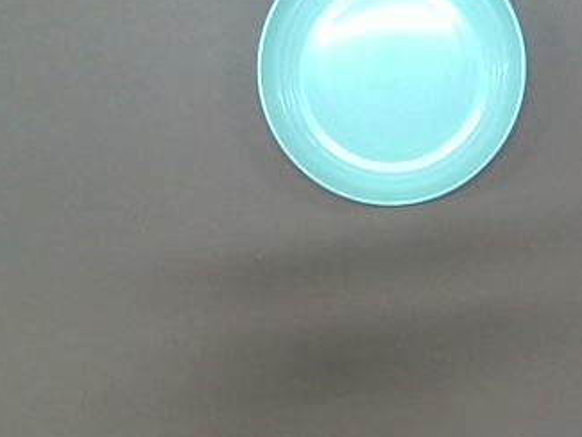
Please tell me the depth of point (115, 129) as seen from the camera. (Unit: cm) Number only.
56.3
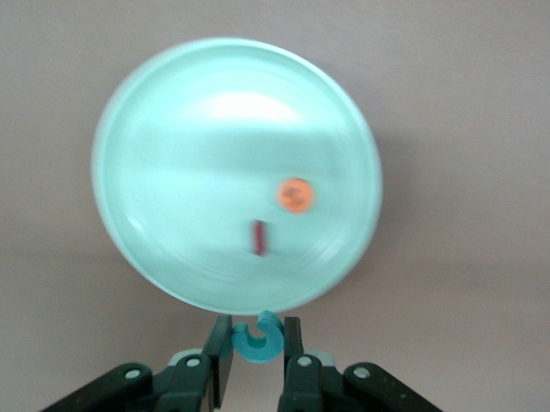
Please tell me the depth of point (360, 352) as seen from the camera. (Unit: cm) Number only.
30.6
